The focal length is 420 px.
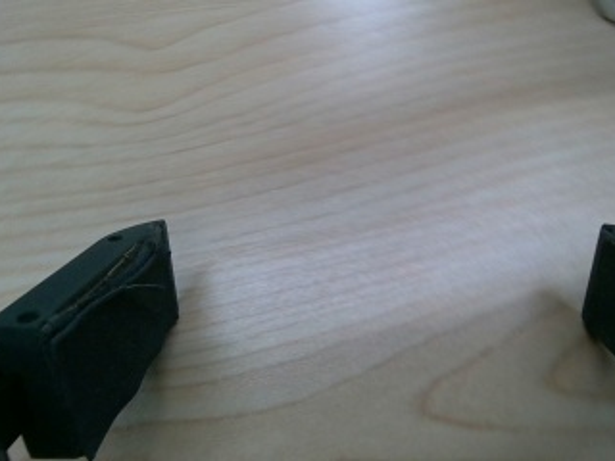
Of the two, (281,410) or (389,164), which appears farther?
(389,164)

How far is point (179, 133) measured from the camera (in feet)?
0.397

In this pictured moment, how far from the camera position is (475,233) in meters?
0.104

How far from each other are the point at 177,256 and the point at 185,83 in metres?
0.055

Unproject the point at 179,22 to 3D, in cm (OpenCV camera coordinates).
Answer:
(-4.2, -6.8, 13.9)

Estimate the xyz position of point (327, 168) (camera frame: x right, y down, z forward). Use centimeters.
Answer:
(0.6, -1.7, 11.3)

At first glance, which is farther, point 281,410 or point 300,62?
point 300,62

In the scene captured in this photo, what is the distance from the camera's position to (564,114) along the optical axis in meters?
0.116

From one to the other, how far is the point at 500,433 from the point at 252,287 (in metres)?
0.064

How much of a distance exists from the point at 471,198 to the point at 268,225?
2.12 inches

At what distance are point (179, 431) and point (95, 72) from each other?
0.107m

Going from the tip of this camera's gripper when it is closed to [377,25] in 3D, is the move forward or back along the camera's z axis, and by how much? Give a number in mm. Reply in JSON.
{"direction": "forward", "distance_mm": 21}

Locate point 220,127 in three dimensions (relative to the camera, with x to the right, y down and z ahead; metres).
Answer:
(-0.025, -0.029, 0.121)

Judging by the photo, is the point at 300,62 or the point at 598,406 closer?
the point at 598,406

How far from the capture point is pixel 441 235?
4.09 inches

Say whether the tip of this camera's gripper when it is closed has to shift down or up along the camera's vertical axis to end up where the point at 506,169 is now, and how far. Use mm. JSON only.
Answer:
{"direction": "up", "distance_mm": 24}

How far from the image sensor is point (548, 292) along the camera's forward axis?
9.7 cm

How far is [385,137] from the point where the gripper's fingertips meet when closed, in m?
0.034

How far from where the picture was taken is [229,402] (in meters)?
0.094

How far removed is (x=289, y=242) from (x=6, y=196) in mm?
77

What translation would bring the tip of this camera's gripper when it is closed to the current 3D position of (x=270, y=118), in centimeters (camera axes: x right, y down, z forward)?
(-2.8, -4.0, 0.9)

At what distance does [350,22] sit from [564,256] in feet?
0.317

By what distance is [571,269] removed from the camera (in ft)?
0.324

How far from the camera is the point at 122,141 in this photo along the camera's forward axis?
0.121 m

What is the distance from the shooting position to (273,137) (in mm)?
118
